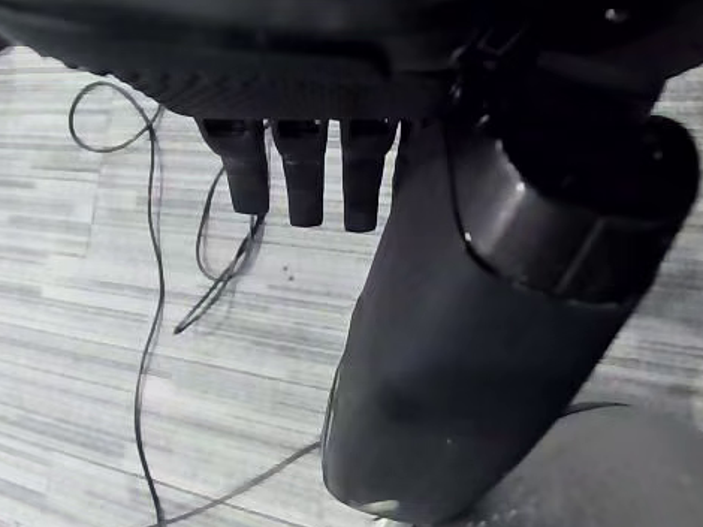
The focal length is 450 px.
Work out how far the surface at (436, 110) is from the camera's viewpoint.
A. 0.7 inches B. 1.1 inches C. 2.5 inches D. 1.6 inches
C
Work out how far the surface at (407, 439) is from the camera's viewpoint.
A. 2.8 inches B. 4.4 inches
B
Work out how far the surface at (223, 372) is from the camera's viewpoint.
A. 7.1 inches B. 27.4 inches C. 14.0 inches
B
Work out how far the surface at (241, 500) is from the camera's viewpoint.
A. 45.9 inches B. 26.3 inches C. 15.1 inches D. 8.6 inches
B
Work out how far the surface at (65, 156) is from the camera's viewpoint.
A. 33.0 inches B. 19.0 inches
A
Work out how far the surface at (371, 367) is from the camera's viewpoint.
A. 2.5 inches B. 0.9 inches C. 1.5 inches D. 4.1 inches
D
